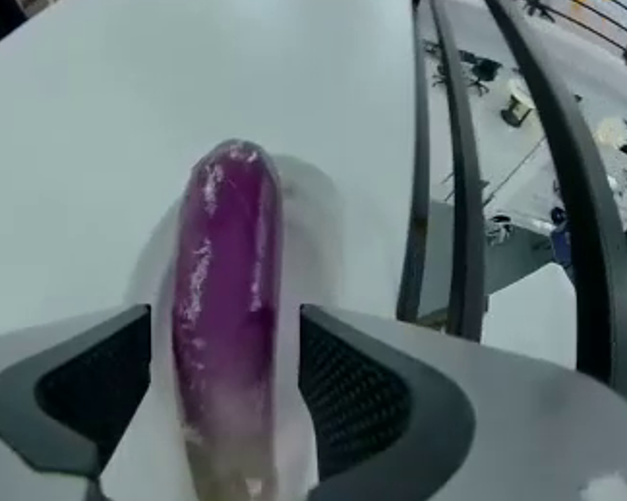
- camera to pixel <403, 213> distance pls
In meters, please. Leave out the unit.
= 0.172
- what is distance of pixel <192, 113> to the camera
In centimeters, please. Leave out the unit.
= 18.9
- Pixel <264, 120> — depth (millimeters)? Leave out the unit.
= 192
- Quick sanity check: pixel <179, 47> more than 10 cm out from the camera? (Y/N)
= Y
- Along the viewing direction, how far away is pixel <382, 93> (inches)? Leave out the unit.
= 8.6
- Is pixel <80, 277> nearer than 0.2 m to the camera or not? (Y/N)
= Y
